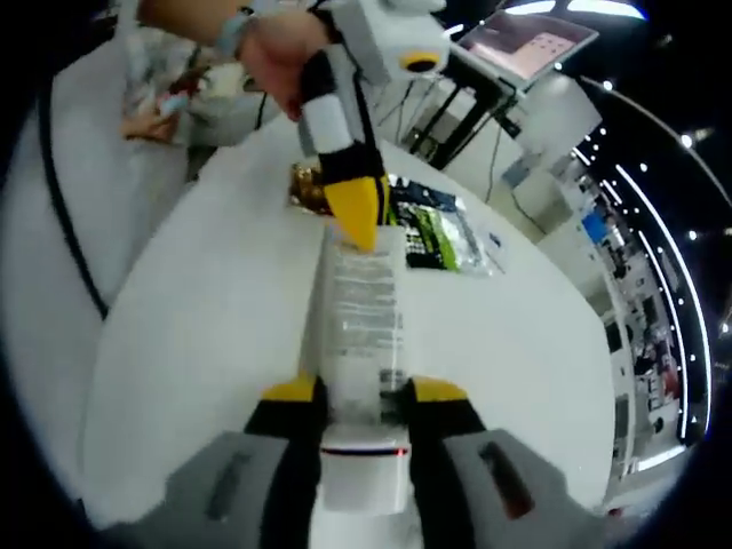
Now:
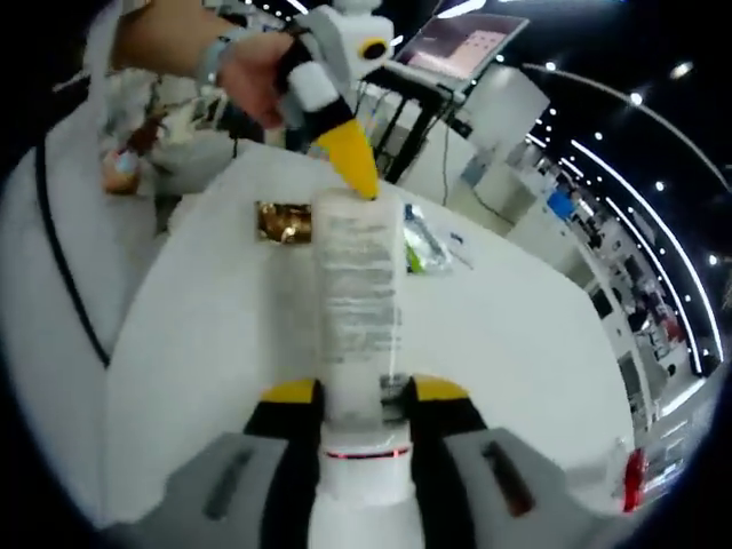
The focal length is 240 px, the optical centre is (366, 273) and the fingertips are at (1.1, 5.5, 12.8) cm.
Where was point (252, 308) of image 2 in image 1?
[273, 282]
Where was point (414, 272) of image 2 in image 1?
[447, 269]
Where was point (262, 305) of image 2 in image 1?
[284, 281]
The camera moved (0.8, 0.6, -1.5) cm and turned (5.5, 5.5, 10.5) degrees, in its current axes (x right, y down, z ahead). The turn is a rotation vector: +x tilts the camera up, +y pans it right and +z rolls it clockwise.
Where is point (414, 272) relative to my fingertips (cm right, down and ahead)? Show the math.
In image 1: (447, 269)
Lens distortion: small
With the camera's turn undone = (447, 269) rotated by (-5.5, -5.5, -10.5) degrees = (422, 280)
Shift in x = 422 - 414 = 8 px, too small to triangulate
Depth: about 24.2 cm
Right of the camera = (x - centre x) * depth / focal length = (414 - 366) * 24.2 / 240 = 4.8 cm
Down from the camera = (y - centre y) * depth / focal length = (272 - 273) * 24.2 / 240 = -0.1 cm
From the fingertips = (right, down, depth) - fingertips = (4.8, -0.1, 24.2) - (1.1, 5.5, 12.8) = (3.7, -5.6, 11.4) cm
Between the fingers? no
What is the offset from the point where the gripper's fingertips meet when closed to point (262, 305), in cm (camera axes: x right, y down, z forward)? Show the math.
In image 1: (284, 281)
Lens distortion: too large to triangulate
Depth: about 15.4 cm
Right of the camera: about -7.2 cm
Down from the camera: about 2.3 cm
From the fingertips = (right, down, depth) - fingertips = (-7.2, 2.3, 15.4) - (1.1, 5.5, 12.8) = (-8.3, -3.2, 2.6) cm
Between the fingers? no
